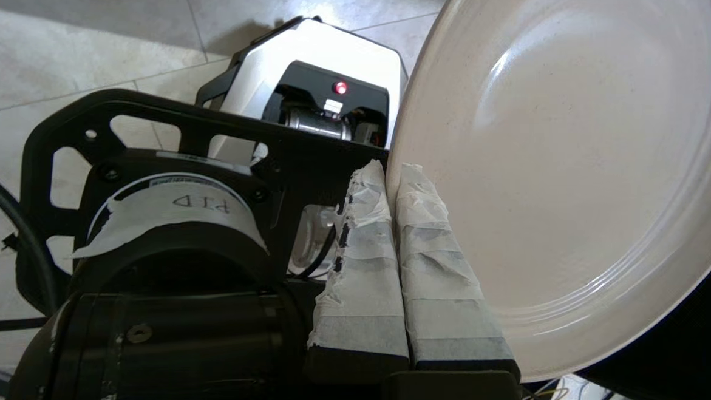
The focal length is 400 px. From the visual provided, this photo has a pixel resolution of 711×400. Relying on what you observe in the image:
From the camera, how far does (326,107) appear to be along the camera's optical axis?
0.95m

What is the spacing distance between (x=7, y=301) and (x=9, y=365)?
21.6cm

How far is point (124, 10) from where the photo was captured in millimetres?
931

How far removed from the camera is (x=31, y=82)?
92.6cm

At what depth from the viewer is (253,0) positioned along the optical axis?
1011 millimetres

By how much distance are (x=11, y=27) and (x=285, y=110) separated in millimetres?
621

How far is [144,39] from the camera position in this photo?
97.2 cm

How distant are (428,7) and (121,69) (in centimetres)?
86.1

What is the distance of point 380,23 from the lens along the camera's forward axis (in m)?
1.15

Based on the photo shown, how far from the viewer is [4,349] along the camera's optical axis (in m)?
1.12

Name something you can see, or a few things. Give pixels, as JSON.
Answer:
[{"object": "plate", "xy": [574, 159]}]

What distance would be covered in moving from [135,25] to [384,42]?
66.1 cm

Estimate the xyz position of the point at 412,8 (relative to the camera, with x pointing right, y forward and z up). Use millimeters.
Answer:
(167, 1154, 561)

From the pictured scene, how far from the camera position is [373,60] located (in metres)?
0.94

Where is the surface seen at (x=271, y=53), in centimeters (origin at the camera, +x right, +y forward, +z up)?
(-18.3, 86.0, 31.9)
